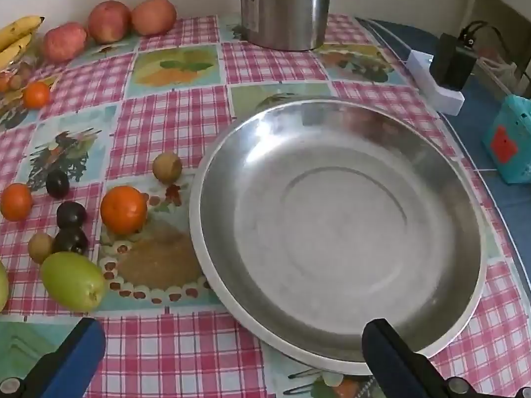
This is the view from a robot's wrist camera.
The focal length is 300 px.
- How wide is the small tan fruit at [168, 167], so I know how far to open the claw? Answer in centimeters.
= 2.5
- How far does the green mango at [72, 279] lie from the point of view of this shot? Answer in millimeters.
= 181
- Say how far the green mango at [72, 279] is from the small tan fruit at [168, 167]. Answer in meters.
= 0.116
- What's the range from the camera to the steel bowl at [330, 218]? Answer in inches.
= 9.1
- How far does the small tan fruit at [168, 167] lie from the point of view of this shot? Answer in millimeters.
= 239
